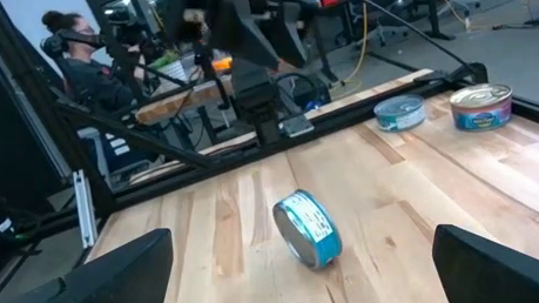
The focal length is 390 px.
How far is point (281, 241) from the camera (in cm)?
49.9
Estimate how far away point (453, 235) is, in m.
0.099
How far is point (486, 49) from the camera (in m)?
3.546
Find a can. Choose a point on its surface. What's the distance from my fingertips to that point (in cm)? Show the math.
Where the fingertips would meet: pixel (314, 249), depth ≈ 10.9 cm
Can: pixel (303, 220), depth ≈ 38.5 cm
Forward = object depth - fingertip depth = 38.5 - 10.9 = 27.6 cm
Right of the fingertips ≈ 1.6 cm
Down from the fingertips ≈ 1.8 cm
Total distance = √(forward² + right² + down²) = √(27.6² + 1.6² + 1.8²) = 27.7 cm
